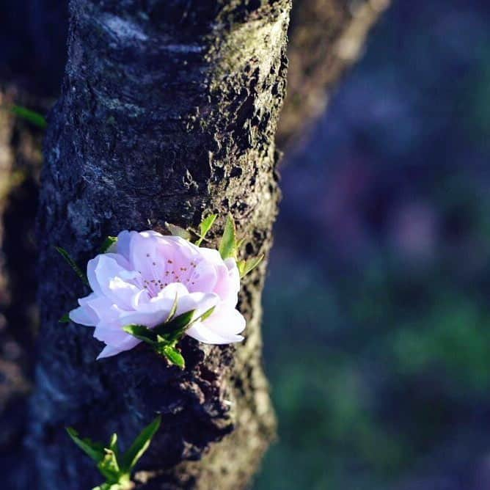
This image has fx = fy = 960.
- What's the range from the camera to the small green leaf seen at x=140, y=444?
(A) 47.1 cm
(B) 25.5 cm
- (B) 25.5 cm
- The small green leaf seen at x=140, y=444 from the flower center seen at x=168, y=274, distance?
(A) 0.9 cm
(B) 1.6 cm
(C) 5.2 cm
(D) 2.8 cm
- (C) 5.2 cm
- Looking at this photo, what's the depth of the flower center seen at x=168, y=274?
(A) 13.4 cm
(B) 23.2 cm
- (B) 23.2 cm
